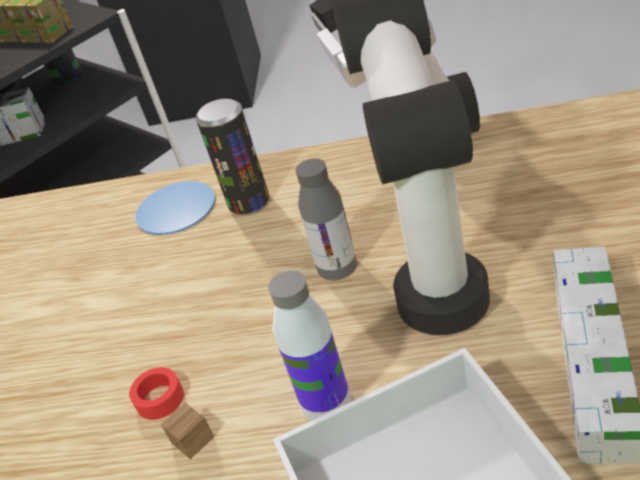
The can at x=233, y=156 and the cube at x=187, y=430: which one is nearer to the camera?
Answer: the cube
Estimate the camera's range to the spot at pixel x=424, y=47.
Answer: 26.6 in
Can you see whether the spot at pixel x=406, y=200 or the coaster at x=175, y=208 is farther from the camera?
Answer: the coaster at x=175, y=208
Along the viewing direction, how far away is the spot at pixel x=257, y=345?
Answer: 30.0 in
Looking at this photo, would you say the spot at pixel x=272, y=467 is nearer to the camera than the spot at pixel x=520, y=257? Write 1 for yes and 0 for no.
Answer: 1
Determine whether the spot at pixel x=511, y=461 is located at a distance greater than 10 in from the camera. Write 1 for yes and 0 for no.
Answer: 1
